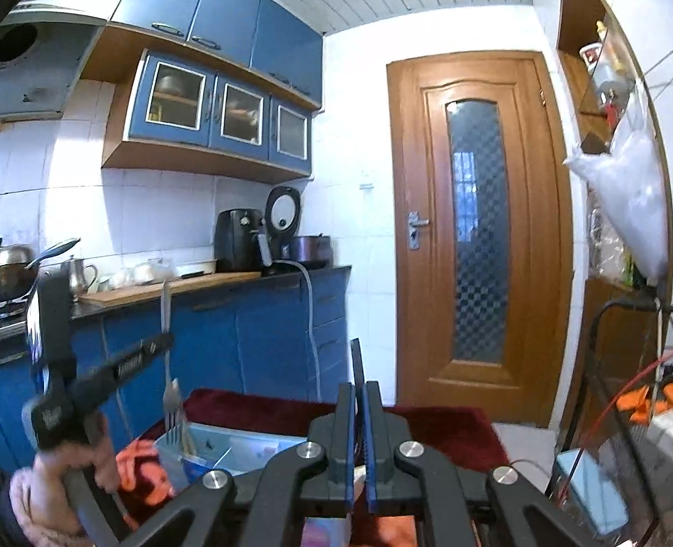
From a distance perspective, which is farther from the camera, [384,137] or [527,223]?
[384,137]

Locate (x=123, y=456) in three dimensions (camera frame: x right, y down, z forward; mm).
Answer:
(-342, 267, 324)

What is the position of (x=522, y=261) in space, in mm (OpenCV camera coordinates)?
(830, -79, 1185)

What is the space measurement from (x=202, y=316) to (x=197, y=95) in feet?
2.95

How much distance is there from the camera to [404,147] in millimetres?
1410

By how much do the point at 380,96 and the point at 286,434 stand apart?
64.53 inches

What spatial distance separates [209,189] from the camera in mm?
1444

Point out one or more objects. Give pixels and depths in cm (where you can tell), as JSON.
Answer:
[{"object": "thin dark utensil", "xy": [355, 359]}, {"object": "red floral cloth", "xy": [453, 429], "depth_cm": 40.0}, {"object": "pale blue organizer box", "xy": [235, 447], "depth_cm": 26.4}]

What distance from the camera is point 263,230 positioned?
1316mm

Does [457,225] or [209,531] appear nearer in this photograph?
[209,531]

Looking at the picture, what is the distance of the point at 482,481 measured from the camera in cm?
6.0

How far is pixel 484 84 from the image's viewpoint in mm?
1169

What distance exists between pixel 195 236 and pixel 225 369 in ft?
2.45

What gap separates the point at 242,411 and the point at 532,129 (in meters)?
1.54

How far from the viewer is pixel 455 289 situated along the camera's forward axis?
135.1 cm

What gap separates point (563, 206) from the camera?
1.06 metres

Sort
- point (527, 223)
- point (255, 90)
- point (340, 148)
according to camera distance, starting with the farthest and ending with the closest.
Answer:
point (340, 148) > point (255, 90) > point (527, 223)

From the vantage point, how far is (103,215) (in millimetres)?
970
